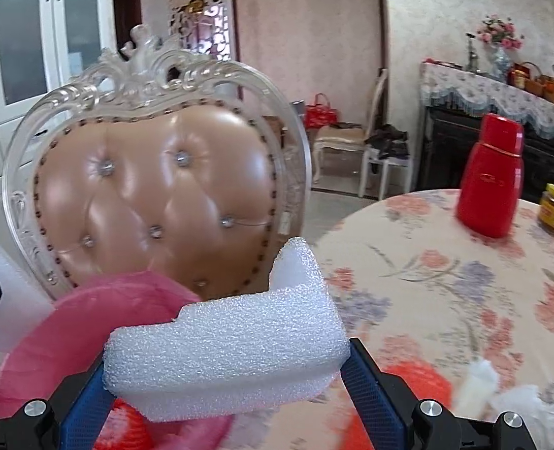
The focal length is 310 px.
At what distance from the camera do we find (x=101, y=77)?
1.432ft

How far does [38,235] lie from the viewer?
42.9 cm

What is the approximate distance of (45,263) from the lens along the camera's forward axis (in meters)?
0.445

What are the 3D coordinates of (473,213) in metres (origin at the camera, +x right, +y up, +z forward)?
(0.401, 0.035, 0.548)

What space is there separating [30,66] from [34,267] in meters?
1.111

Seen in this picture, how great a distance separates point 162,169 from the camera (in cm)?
46.4

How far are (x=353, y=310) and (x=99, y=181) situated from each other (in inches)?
16.51

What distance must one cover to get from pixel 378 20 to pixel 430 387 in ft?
13.397

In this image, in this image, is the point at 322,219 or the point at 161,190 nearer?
the point at 161,190

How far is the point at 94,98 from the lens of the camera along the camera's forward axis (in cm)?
43.9

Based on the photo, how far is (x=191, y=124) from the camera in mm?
480

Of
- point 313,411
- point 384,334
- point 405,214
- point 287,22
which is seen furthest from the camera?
point 287,22

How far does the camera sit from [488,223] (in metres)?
0.527

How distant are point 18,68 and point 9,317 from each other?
4.502 ft

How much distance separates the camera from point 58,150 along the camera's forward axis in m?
0.419

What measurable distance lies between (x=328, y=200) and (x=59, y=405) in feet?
8.621

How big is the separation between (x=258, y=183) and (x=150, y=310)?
0.935 ft

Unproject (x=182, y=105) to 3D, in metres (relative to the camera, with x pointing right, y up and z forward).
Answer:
(-0.154, 0.207, 0.491)

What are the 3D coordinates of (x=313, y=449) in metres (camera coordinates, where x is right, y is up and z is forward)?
(0.036, -0.179, 0.206)

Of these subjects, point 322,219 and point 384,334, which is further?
point 322,219

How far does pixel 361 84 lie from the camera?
3.539 meters

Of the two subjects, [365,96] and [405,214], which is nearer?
[405,214]

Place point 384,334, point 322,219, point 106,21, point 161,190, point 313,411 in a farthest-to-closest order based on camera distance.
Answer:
point 322,219, point 106,21, point 161,190, point 384,334, point 313,411
